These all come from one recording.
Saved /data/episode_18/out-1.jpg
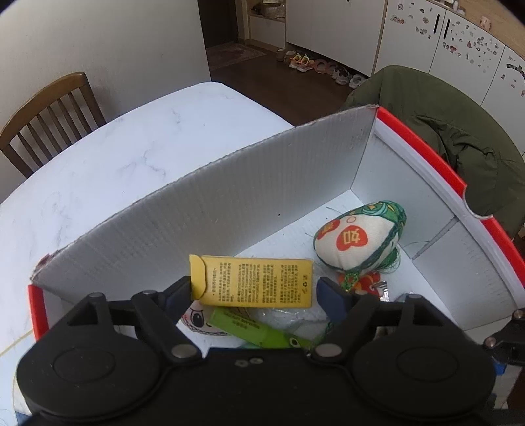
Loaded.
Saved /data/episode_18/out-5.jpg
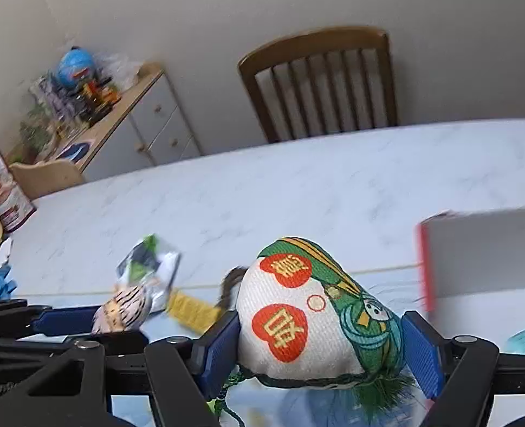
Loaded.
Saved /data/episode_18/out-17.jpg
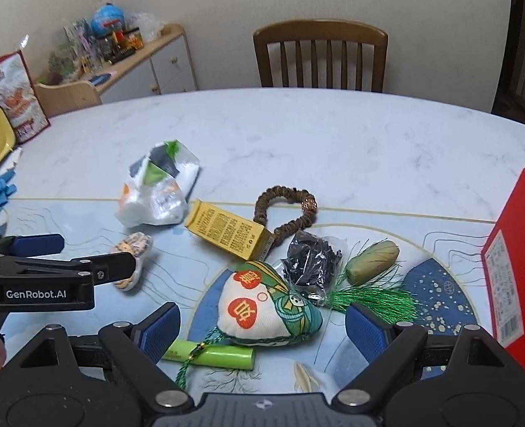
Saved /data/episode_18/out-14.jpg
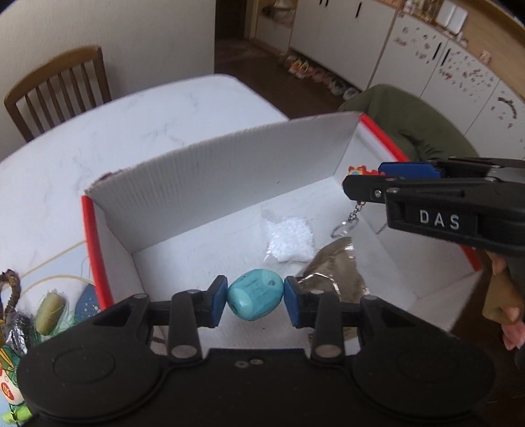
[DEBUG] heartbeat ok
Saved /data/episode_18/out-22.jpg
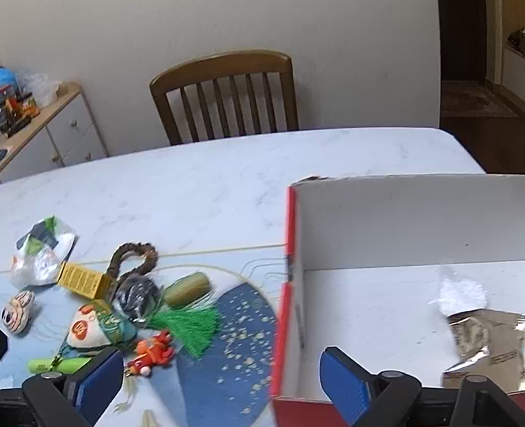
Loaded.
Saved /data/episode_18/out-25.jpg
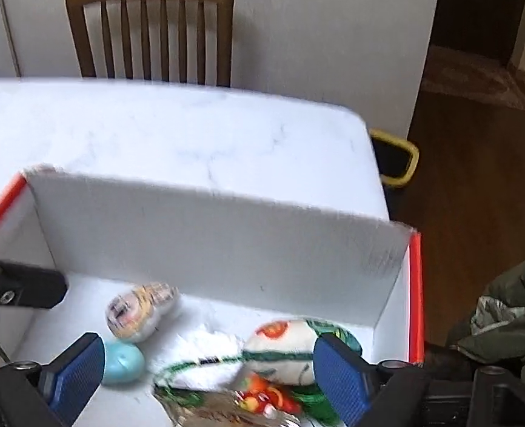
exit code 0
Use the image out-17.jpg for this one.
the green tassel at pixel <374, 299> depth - 22.8cm
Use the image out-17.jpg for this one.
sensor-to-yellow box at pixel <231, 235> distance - 26.1cm
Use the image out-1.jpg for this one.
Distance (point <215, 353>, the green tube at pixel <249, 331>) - 9.8cm
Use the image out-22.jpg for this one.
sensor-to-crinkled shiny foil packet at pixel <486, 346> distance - 24.7cm
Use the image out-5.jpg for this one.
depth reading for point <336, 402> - 33.7cm
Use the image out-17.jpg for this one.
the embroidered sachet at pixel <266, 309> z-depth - 20.0cm
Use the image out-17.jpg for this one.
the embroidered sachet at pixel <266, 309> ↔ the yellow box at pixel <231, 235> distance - 8.1cm
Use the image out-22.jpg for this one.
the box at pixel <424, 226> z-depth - 36.2cm
